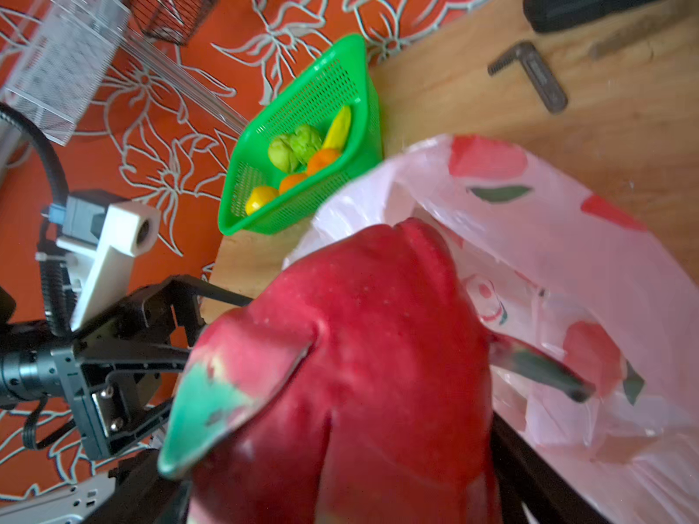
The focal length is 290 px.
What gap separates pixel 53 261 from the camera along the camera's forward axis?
19.0 centimetres

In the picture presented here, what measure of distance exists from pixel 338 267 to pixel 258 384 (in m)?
0.031

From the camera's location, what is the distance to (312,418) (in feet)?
0.199

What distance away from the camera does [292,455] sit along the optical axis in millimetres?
59

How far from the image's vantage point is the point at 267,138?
0.660 m

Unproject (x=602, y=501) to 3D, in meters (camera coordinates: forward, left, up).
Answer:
(0.171, -0.142, -0.126)

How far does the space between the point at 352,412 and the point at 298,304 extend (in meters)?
0.025

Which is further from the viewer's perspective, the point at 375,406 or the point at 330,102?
the point at 330,102

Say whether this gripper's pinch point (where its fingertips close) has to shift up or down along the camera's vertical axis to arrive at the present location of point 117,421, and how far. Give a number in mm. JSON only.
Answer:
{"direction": "down", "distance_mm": 42}

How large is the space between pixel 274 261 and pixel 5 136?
526 mm

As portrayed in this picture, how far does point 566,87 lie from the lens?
0.325m

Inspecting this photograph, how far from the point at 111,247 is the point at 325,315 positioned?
0.660 feet

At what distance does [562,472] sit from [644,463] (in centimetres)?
4.5

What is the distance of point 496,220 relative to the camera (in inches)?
6.99

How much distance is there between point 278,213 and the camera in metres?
0.521

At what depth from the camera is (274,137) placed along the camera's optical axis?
0.655m

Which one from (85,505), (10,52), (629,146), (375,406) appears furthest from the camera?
(10,52)

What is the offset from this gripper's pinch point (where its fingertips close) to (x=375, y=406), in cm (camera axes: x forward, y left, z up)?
(-3.3, -0.8, 1.9)

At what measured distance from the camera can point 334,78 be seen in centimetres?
54.2

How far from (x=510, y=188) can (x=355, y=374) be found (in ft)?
0.554

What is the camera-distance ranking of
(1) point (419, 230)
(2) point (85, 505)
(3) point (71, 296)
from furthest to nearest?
1. (2) point (85, 505)
2. (3) point (71, 296)
3. (1) point (419, 230)

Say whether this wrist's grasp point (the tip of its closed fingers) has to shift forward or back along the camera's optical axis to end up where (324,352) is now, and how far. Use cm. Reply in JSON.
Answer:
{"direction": "back", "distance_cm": 3.0}

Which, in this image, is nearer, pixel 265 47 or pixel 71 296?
pixel 71 296

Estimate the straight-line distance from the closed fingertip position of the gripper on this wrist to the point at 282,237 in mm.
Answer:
534

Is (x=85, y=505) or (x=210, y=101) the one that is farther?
(x=210, y=101)

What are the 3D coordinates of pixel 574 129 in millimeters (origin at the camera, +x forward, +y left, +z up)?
(308, -235, 130)

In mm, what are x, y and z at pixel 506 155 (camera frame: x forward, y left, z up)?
(190, -101, 65)
